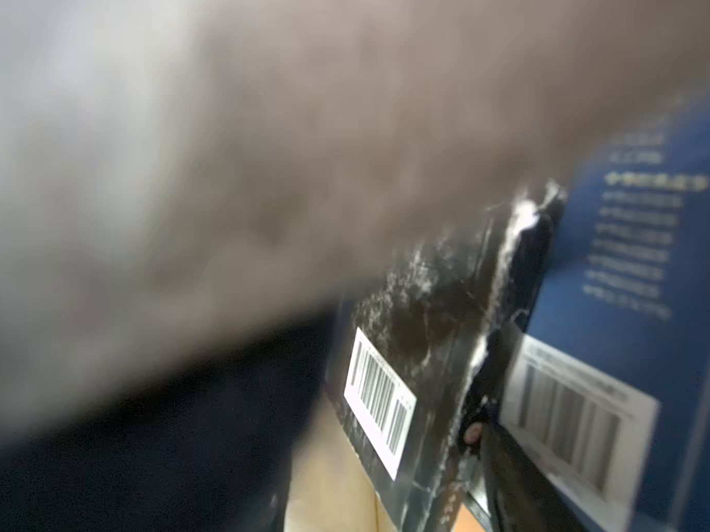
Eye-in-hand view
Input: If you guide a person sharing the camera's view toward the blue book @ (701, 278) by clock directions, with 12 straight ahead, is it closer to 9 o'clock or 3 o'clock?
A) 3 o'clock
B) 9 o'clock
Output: A)
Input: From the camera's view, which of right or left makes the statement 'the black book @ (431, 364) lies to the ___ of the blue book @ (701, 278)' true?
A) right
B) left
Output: B)
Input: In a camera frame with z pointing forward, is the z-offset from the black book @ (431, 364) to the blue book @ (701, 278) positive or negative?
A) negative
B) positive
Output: A)
